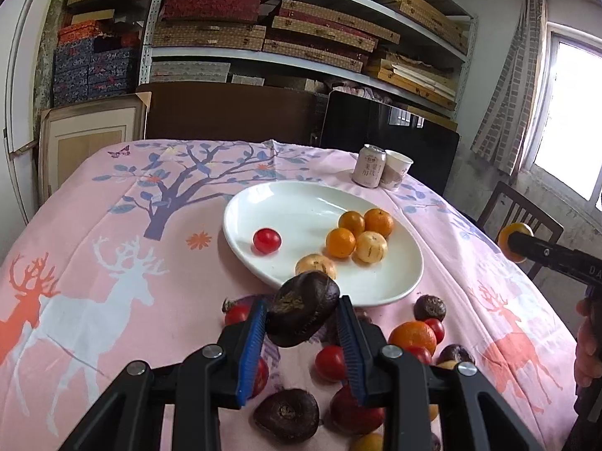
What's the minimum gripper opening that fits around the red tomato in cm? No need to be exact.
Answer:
3
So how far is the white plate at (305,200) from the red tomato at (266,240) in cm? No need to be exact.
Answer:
15
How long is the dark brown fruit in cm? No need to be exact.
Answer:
4
